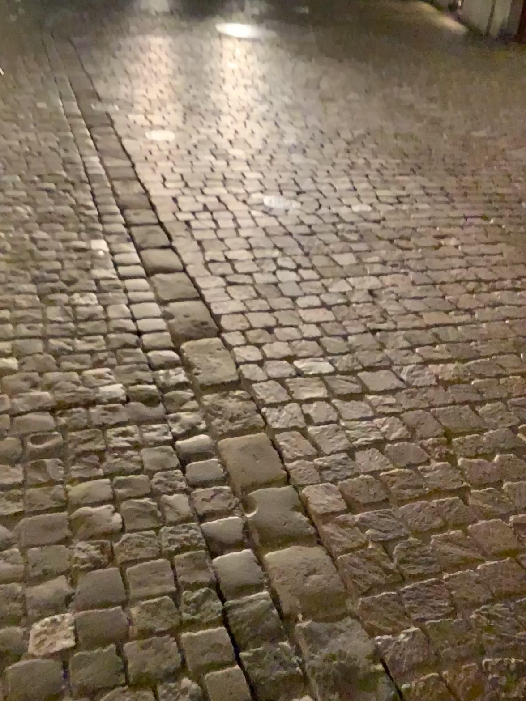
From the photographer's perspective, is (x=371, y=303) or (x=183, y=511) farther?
(x=371, y=303)

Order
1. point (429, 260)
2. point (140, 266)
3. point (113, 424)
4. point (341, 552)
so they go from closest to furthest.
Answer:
point (341, 552)
point (113, 424)
point (140, 266)
point (429, 260)

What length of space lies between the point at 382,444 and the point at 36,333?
112 centimetres

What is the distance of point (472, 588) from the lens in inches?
61.2

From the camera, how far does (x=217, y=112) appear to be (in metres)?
4.68

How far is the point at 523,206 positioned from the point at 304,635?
9.46 ft

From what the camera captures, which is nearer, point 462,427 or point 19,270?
point 462,427

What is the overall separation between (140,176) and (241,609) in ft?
8.50

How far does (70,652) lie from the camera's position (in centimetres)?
134

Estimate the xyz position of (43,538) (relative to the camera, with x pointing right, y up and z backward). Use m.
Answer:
(-0.48, -0.41, -1.55)

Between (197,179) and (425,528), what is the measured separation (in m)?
2.40

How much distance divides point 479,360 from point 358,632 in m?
1.17

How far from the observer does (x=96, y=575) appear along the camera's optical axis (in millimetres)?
1489

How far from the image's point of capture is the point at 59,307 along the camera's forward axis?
2.40 metres

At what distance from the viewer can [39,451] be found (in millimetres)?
1782

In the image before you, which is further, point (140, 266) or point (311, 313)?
point (140, 266)

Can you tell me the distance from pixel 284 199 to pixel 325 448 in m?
1.83

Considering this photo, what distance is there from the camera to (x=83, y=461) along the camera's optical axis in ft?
5.83

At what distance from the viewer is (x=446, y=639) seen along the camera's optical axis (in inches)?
56.9

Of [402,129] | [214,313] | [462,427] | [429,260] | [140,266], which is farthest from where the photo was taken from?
[402,129]

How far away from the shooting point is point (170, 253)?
2846 mm

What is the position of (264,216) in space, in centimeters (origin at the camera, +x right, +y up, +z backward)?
(1, 62, -325)

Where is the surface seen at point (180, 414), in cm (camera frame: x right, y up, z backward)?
(-23, -18, -198)
